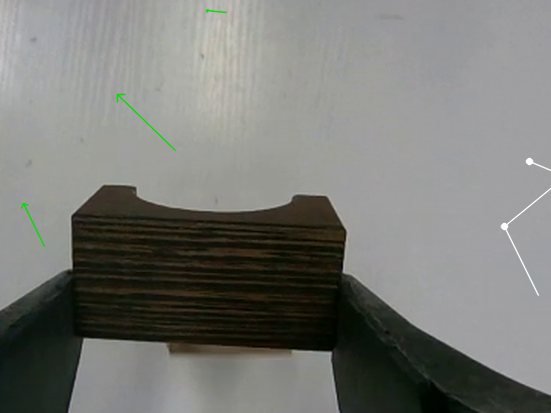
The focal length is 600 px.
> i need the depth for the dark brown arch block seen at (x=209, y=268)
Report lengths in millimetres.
136mm
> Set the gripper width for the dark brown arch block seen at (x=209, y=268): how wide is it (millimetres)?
31mm
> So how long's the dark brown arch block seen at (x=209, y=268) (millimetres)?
61mm
